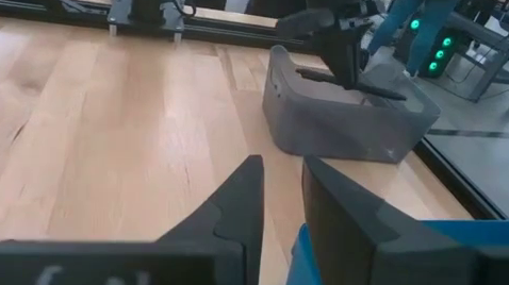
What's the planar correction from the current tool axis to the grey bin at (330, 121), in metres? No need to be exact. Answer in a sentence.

To line the gripper up with the grey bin at (330, 121) in its own frame, it should move 0.08 metres to the right and 0.08 metres down.

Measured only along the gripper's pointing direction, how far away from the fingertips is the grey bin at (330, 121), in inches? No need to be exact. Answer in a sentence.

The axial distance from the jaws to the grey bin at (330, 121) is 10 inches.

